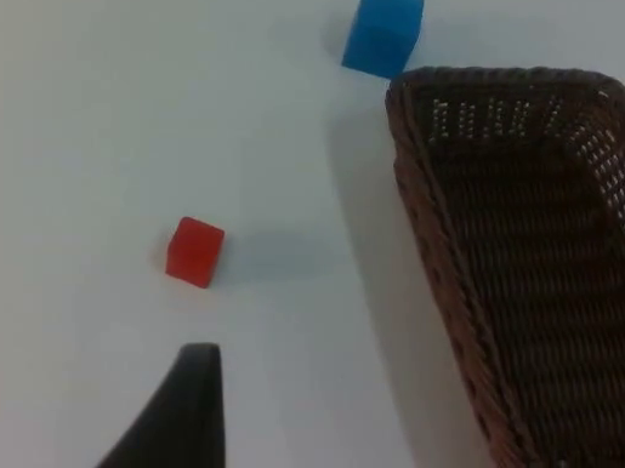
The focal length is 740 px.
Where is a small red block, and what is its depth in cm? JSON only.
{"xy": [195, 250], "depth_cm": 44.8}
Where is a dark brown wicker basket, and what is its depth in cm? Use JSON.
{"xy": [528, 250], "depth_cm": 50.9}
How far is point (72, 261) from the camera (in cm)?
46.6
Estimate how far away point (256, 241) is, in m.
0.495
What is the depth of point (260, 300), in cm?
46.9
